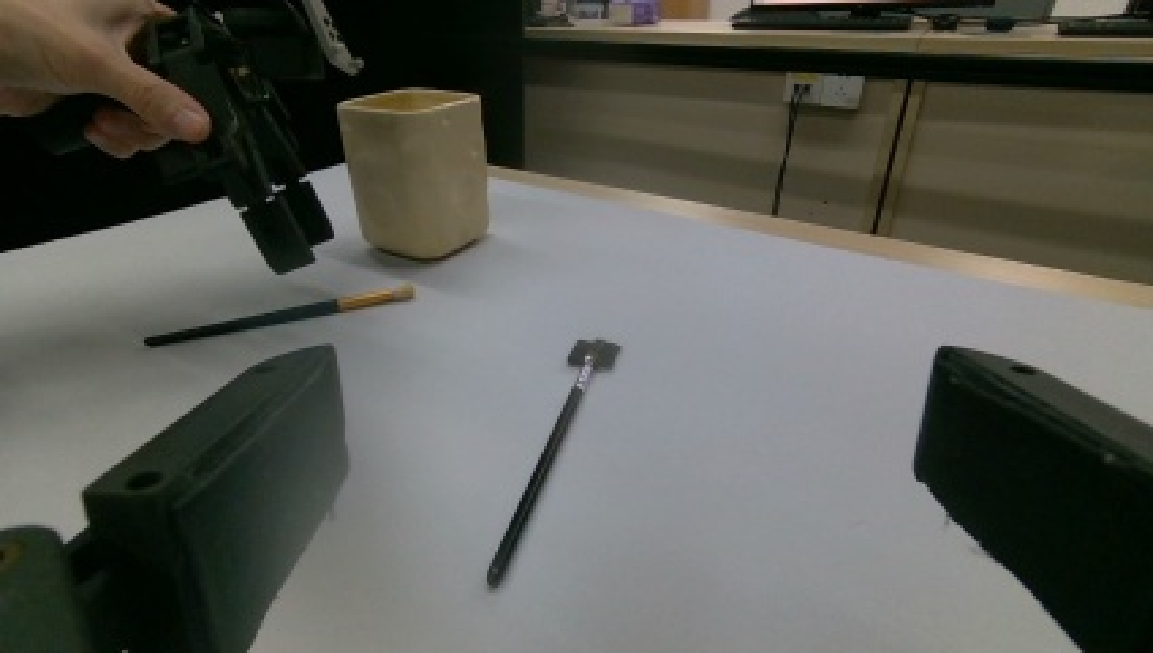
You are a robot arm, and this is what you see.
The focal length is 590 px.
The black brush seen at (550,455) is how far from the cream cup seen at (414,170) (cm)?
23.9 centimeters
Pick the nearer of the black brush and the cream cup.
the black brush
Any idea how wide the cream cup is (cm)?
9.9 centimeters
